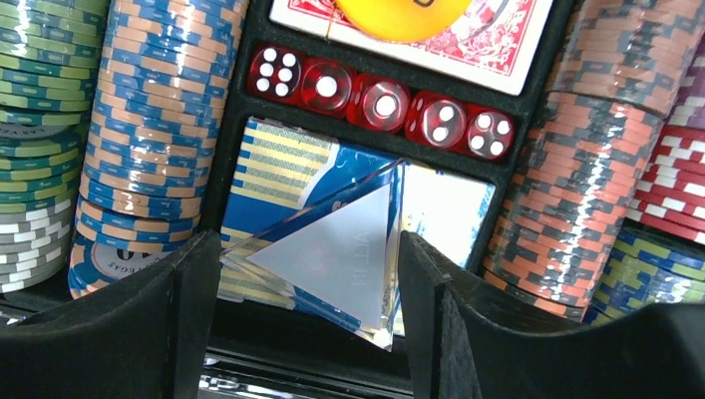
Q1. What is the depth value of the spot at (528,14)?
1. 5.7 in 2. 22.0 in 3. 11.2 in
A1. 1. 5.7 in

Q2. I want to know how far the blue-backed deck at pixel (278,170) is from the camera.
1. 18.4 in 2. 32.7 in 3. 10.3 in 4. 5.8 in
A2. 4. 5.8 in

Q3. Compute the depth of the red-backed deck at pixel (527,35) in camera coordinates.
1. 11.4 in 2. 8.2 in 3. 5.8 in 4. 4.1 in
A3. 3. 5.8 in

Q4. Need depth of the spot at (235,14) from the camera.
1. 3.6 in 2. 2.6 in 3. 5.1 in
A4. 3. 5.1 in

